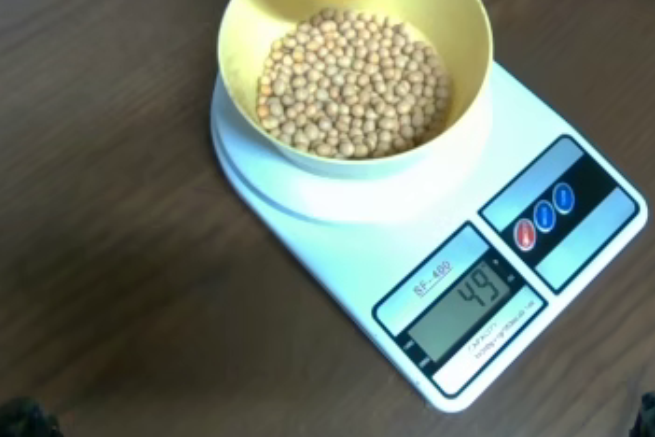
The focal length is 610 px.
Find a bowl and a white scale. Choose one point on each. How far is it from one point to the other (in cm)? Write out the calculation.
Bowl: at (432, 0), depth ≈ 29.3 cm
White scale: at (452, 249), depth ≈ 29.2 cm
Offset in the image plane ≈ 12.1 cm
Depth offset = 29.3 − 29.2 = 0.1 cm
Straight-line distance = √(offset in the image plane² + depth offset²) = √(12.1² + 0.1²) = 12.1 cm
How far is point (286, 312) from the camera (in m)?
0.302
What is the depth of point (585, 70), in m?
0.355
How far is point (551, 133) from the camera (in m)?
0.315
